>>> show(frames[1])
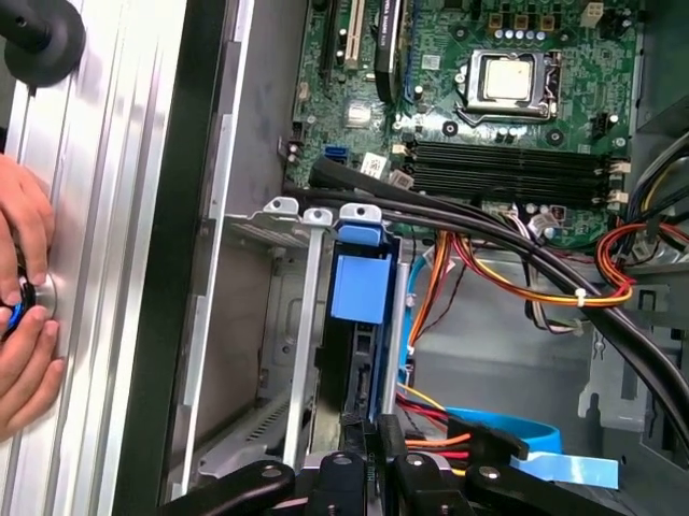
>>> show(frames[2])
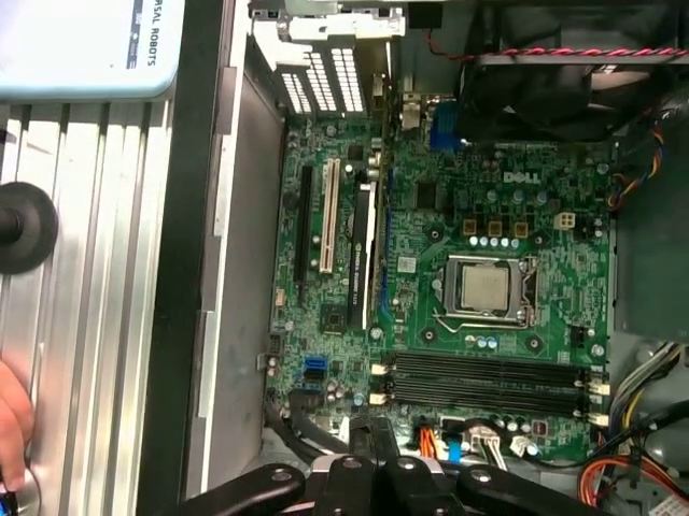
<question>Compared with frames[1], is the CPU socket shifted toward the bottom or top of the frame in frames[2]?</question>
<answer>Bottom.</answer>
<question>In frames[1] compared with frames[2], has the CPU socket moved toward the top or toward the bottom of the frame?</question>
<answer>Toward the top.</answer>
